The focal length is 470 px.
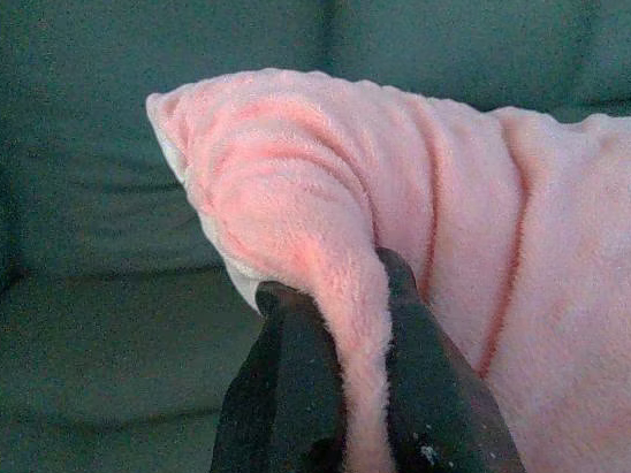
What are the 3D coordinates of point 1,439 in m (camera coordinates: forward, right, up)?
(0.438, -0.301, -0.194)

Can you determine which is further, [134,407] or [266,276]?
[134,407]

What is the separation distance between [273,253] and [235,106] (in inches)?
2.16

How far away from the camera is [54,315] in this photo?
57.6 centimetres

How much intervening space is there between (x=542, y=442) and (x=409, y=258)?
0.04 m

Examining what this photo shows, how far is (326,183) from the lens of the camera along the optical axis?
3.57 inches

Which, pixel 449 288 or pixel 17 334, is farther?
pixel 17 334

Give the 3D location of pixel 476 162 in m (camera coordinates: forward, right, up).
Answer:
(0.115, 0.039, 0.018)

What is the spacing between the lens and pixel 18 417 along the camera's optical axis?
45.8 centimetres

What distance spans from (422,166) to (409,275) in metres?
0.04

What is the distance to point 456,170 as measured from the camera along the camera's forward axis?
112 mm

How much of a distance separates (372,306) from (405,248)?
39mm

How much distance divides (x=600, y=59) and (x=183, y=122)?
37.34 inches

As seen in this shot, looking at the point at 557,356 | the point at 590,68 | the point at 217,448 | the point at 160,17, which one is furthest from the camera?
the point at 590,68

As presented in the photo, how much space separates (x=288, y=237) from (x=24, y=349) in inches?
22.50

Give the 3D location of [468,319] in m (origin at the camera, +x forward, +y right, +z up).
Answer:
(0.093, 0.030, -0.017)

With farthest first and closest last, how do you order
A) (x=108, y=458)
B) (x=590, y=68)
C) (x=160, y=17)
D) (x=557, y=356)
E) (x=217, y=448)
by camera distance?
(x=590, y=68) → (x=160, y=17) → (x=108, y=458) → (x=557, y=356) → (x=217, y=448)

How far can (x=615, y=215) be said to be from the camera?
10.4cm

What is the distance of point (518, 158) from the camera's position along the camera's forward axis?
12.0cm

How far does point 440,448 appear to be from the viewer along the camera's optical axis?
0.05 m

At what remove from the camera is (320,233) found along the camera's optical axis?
76 mm

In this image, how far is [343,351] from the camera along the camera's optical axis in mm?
65
